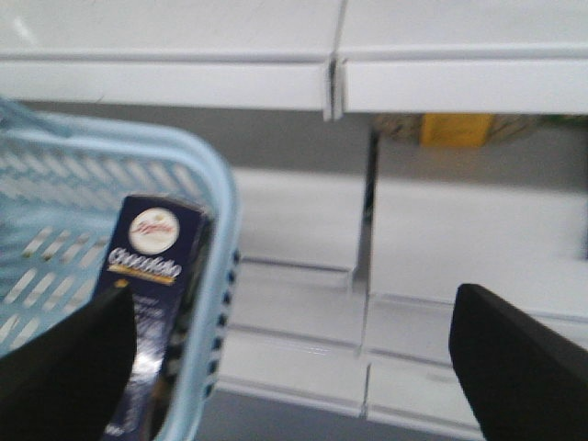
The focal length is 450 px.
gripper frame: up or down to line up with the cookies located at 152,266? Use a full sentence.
To aim directly at the cookies located at 152,266, the end effector must shift, in its own frame, down.
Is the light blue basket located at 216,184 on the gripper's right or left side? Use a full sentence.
For alignment with the light blue basket located at 216,184, the direction of travel is left.
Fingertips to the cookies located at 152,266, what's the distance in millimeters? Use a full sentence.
The Euclidean distance from the gripper fingertips to the cookies located at 152,266 is 126 mm.
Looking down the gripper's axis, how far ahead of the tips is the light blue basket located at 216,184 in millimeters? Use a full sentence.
Along the gripper's pointing direction, the light blue basket located at 216,184 lies ahead of the fingertips by 140 mm.
